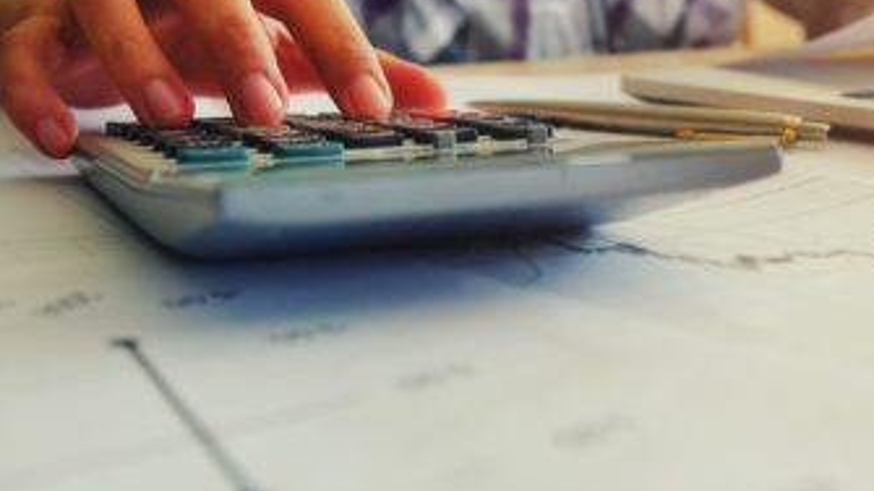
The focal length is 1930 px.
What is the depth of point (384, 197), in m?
0.479
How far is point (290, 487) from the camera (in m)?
0.400
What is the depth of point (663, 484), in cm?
40.0
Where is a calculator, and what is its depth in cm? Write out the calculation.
Location: (390, 178)
Edges: (92, 184), (776, 168)
Size in the image = sqrt((776 - 92)^2 + (184 - 168)^2) = 684 px
Real size ≈ 17.9 cm
Distance = focal length * real size / size in the image = 1930 * 17.9 / 684 = 50.5 cm
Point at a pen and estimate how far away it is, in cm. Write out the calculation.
Location: (669, 118)
Edges: (476, 105), (828, 129)
Size in the image = sqrt((828 - 476)^2 + (129 - 105)^2) = 353 px
Real size ≈ 12.5 cm
Distance = focal length * real size / size in the image = 1930 * 12.5 / 353 = 68.3 cm
